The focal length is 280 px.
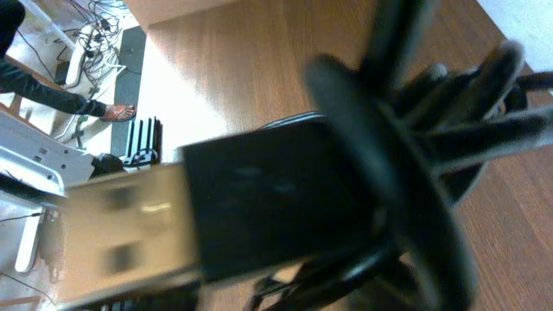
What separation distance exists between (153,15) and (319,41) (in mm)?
492

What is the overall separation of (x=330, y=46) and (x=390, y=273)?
0.65 m

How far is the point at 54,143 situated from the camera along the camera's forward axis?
1.084 ft

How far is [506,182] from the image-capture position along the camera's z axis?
1.441 feet

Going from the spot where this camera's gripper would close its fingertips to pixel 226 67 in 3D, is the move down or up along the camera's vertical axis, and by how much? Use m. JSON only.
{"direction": "up", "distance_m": 0.243}

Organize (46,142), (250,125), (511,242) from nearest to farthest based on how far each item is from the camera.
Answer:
(46,142), (511,242), (250,125)

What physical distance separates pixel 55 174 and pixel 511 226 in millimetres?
621

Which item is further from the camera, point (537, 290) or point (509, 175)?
point (509, 175)

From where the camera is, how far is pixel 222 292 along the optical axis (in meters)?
0.44

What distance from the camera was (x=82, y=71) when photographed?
5.681 ft

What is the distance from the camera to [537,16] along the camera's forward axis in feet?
1.63

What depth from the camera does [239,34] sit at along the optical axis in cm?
72.2

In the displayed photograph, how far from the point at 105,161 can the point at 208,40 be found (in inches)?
18.17

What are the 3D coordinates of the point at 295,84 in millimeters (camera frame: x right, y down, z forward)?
(46, -153, 610)

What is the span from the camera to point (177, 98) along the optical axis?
2.137 ft

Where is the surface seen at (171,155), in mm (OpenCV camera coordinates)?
(-212, 3, 578)

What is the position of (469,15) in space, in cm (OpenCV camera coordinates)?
(43.3, -30.7, 61.4)

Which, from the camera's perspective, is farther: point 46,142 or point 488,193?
point 488,193

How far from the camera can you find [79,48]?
5.977 feet

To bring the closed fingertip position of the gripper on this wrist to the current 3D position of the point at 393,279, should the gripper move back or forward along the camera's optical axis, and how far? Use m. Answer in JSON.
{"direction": "back", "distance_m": 0.027}

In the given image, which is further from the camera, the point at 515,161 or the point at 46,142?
the point at 515,161

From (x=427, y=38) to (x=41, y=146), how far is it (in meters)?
0.71

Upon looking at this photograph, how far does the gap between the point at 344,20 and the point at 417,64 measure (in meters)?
0.21

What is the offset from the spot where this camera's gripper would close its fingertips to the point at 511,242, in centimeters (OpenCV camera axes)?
(34.3, 9.2, 30.5)

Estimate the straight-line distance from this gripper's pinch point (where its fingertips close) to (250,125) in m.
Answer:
0.49

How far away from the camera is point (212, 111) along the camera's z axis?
0.61 meters

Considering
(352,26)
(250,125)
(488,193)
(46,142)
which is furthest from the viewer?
(352,26)
